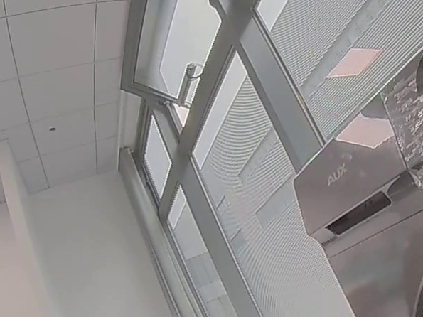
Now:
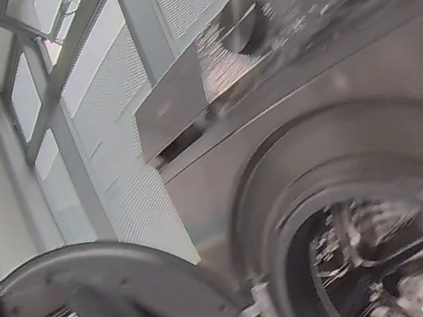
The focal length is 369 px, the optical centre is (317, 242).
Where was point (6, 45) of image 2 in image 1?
[136, 109]
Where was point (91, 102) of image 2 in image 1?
[216, 156]
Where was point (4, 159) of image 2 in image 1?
[137, 213]
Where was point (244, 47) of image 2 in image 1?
out of view
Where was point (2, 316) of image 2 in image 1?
moved
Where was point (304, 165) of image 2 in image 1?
out of view
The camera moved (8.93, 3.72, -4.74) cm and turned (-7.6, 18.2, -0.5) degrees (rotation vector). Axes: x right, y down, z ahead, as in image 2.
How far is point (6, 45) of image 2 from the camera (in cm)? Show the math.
Match in image 1: (136, 109)
Lens distortion: too large to triangulate
Depth ~ 243.3 cm
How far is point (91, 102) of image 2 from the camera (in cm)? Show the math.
Match in image 1: (216, 156)
Lens distortion: too large to triangulate
Depth ~ 208.4 cm
